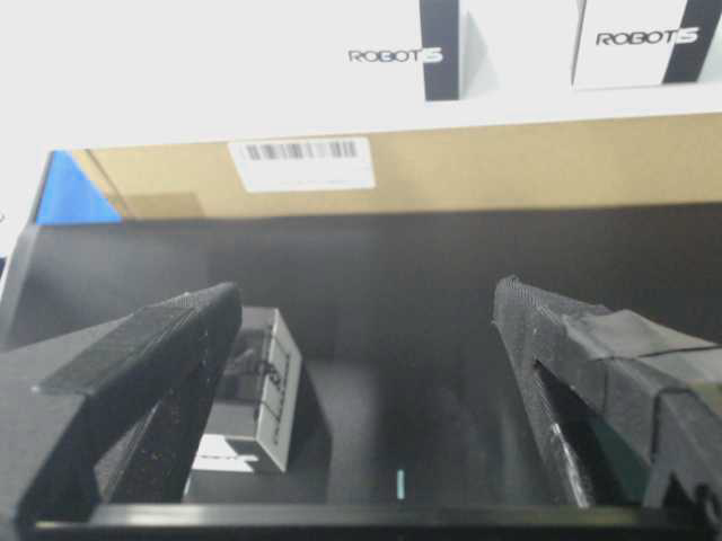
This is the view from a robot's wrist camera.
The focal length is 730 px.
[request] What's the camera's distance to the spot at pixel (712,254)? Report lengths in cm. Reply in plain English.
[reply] Along the camera's viewing axis, the spot at pixel (712,254) is 36.6 cm out.
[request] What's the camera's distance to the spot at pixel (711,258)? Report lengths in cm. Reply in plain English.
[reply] Along the camera's viewing axis, the spot at pixel (711,258) is 36.4 cm out.
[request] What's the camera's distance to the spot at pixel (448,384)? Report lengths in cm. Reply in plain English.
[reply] Along the camera's viewing axis, the spot at pixel (448,384) is 34.7 cm out.
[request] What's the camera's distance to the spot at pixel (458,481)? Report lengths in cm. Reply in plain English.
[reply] Along the camera's viewing axis, the spot at pixel (458,481) is 32.3 cm out.
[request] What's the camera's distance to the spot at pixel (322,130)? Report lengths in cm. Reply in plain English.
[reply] Along the camera's viewing axis, the spot at pixel (322,130) is 31.3 cm out.
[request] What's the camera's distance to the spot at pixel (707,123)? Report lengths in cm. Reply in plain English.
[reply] Along the camera's viewing axis, the spot at pixel (707,123) is 33.4 cm out.
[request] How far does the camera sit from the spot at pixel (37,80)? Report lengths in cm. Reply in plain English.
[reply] The depth of the spot at pixel (37,80) is 33.0 cm.
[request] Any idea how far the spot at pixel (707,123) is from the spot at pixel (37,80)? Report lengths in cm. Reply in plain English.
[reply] A string stretched from the spot at pixel (707,123) to the spot at pixel (37,80) would measure 30.4 cm.
